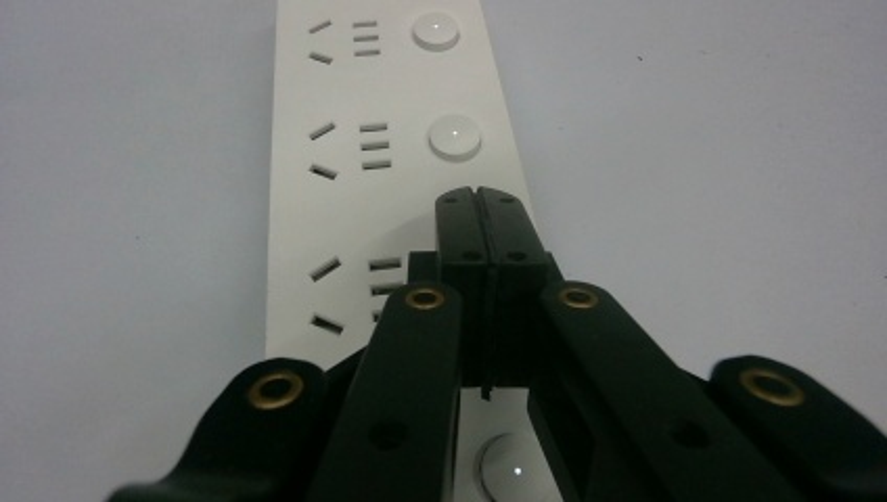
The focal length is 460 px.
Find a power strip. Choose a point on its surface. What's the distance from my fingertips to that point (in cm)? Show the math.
Where the fingertips would meet: at (463, 231), depth ≈ 10.8 cm
Power strip: at (392, 126), depth ≈ 13.4 cm
Ahead = object depth − fingertip depth = 13.4 − 10.8 = 2.6 cm
Right of the fingertips ≈ -2.0 cm
Down from the fingertips ≈ -3.2 cm
Distance = √(ahead² + right² + down²) = √(2.6² + (-2.0)² + (-3.2)²) = 4.6 cm
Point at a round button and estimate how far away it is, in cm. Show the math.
Location: (436, 28)
Edges: (414, 37), (457, 27)
Apparent size = √((457 − 414)² + (37 − 27)²) = 44 px
Physical size ≈ 1.5 cm
Depth = focal length × physical size ÷ apparent size = 460 × 1.5 ÷ 44 = 15.7 cm
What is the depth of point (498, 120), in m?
0.14
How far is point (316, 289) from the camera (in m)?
0.11
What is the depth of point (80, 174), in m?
0.16
